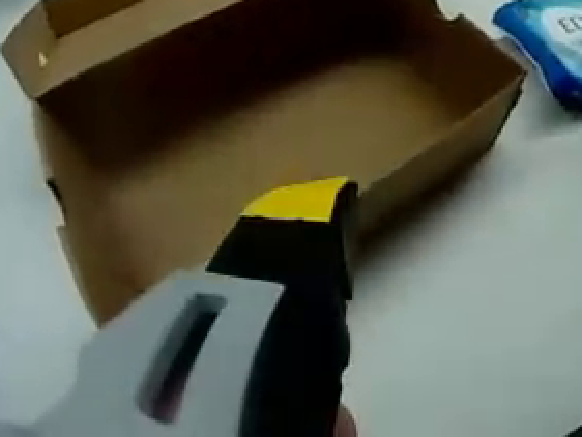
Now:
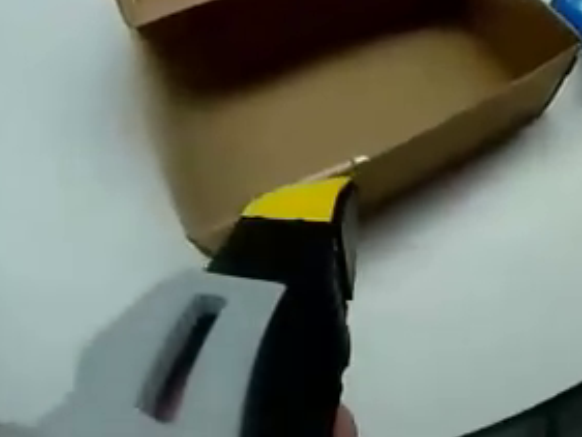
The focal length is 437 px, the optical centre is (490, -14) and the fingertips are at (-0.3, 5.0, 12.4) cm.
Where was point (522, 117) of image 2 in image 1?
[469, 155]
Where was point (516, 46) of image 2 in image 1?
[454, 77]
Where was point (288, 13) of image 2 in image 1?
[197, 62]
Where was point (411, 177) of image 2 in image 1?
[357, 232]
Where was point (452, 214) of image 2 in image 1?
[404, 269]
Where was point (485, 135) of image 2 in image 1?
[428, 181]
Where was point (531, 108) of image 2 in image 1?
[478, 146]
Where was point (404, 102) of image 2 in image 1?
[333, 152]
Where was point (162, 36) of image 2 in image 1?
[66, 103]
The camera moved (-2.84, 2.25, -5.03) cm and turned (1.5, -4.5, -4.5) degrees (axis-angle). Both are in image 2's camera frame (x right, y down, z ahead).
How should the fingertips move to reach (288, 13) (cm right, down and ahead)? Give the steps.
Match in image 1: (197, 62)
Lens distortion: too large to triangulate
Depth ≈ 31.5 cm
Right of the camera ≈ -15.7 cm
Down from the camera ≈ 2.1 cm
From the fingertips = (right, down, depth) − fingertips = (-15.7, 2.1, 31.5) − (-0.3, 5.0, 12.4) = (-15.4, -2.9, 19.1) cm
Would the fingertips close on that exact spot? no
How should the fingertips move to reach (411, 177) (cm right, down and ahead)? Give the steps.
Match in image 1: (357, 232)
Lens distortion: too large to triangulate
Depth ≈ 27.1 cm
Right of the camera ≈ -5.4 cm
Down from the camera ≈ 12.8 cm
From the fingertips = (right, down, depth) − fingertips = (-5.4, 12.8, 27.1) − (-0.3, 5.0, 12.4) = (-5.1, 7.8, 14.7) cm
Would the fingertips close on that exact spot? no
